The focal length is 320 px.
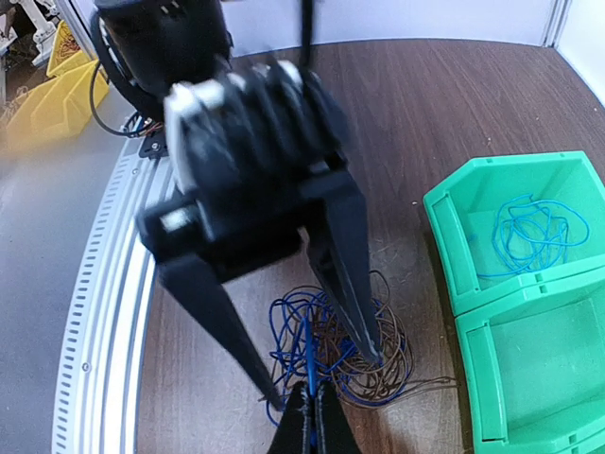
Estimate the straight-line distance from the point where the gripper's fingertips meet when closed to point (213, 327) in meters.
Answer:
0.05

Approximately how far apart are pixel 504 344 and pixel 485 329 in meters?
0.06

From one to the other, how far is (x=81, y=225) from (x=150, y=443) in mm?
311

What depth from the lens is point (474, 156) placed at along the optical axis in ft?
1.15

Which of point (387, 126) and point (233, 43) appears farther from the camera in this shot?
point (233, 43)

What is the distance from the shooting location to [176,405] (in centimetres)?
25.4

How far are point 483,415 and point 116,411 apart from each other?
0.34 metres

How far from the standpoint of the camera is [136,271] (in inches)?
13.15

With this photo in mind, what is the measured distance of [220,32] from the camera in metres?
0.13

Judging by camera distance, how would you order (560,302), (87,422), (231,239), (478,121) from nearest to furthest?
(231,239)
(560,302)
(87,422)
(478,121)

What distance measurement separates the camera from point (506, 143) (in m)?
0.35

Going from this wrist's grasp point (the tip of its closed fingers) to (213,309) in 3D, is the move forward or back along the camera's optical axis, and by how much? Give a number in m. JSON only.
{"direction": "forward", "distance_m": 0.027}

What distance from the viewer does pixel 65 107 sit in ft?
1.49

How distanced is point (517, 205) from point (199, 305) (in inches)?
12.82

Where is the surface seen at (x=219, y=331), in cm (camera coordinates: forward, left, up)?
(12.0, 3.5, -4.2)

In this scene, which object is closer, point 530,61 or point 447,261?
point 447,261

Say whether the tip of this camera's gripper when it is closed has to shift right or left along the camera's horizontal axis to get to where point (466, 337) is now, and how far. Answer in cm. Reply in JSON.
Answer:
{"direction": "right", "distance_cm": 12.3}

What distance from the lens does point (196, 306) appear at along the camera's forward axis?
11.7cm

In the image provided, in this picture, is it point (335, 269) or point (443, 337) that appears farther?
point (443, 337)

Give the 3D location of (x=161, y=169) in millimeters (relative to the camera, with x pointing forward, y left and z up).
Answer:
(411, 203, 77)

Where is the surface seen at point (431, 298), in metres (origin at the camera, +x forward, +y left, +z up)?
(0.275, -0.114, -0.067)

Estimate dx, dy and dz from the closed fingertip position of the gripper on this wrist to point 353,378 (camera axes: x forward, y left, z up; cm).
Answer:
(15.9, -3.7, -7.6)

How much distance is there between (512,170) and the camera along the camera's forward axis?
9.89 inches

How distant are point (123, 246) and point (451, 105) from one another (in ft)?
1.56

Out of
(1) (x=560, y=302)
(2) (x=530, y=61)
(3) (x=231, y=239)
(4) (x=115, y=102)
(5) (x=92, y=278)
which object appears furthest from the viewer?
(4) (x=115, y=102)

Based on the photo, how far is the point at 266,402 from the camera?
24.9 centimetres

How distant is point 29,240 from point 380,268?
53.5 cm
